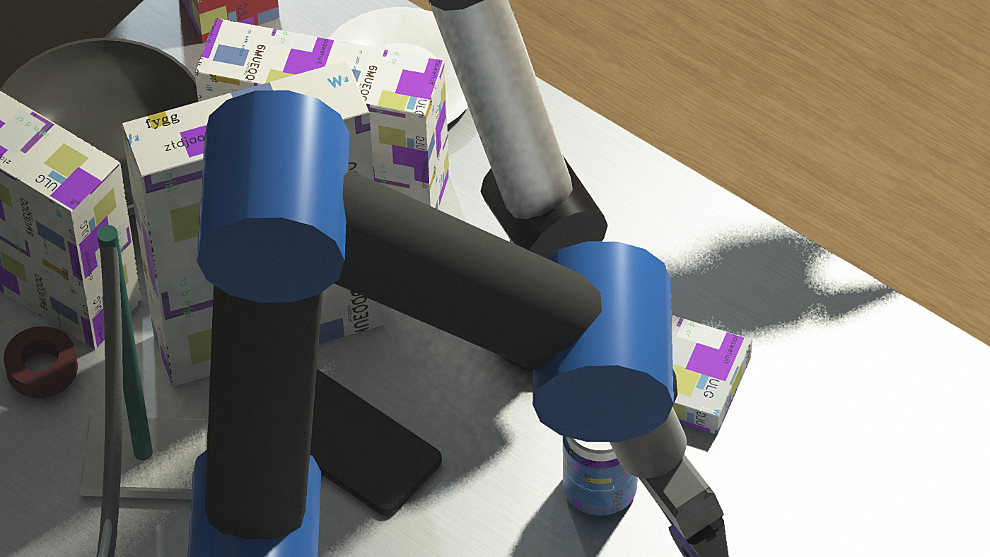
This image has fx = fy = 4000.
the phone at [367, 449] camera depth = 11 feet.
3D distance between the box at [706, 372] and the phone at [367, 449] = 1 foot.
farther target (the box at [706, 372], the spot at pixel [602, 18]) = The spot at pixel [602, 18].
